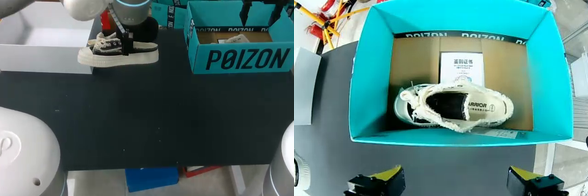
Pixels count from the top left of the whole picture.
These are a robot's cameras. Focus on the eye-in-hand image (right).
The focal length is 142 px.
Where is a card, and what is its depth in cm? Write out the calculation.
Position in the image: (462, 69)
Endpoints: (440, 69), (483, 69)
Apparent size = 483 - 440 = 43 px
Actual size: about 11.1 cm
Depth = focal length * actual size / apparent size = 142 * 11.1 / 43 = 36.7 cm
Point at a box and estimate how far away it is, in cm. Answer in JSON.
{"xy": [376, 68], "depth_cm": 27.0}
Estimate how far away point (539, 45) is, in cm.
27.6
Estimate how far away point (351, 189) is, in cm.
6.4
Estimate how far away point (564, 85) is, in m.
0.21
